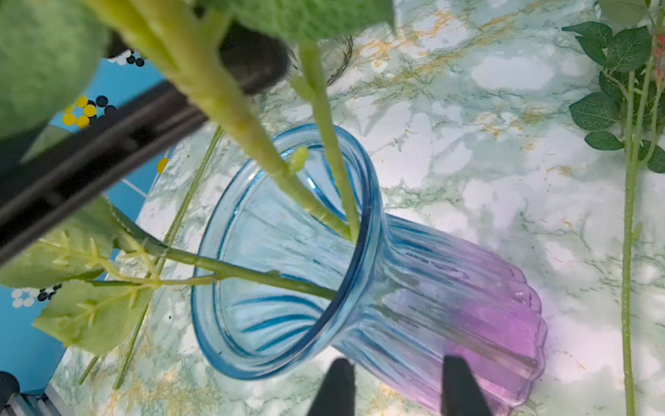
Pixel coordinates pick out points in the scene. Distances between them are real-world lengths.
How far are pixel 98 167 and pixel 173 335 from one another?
504 mm

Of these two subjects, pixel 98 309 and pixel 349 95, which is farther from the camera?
pixel 349 95

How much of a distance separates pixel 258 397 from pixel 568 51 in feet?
1.341

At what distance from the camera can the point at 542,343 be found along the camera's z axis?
31.5cm

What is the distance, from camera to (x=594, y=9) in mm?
383

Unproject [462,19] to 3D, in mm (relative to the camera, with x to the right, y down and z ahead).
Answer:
(147, -197, 477)

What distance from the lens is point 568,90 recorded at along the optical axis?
1.226ft

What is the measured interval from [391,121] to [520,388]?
10.72 inches

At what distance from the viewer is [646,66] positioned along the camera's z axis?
32.0 centimetres

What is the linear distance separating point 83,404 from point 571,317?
56.4cm

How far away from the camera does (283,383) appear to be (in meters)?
0.450

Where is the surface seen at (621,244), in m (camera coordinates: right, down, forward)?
(0.205, 0.024, 0.313)

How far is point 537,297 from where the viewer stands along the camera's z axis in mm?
321

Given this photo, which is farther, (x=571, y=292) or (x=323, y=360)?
(x=323, y=360)

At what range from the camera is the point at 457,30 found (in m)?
0.476

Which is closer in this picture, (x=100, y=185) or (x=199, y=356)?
(x=100, y=185)

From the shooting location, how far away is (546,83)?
0.389 meters

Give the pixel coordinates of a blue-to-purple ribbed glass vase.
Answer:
[413,290]
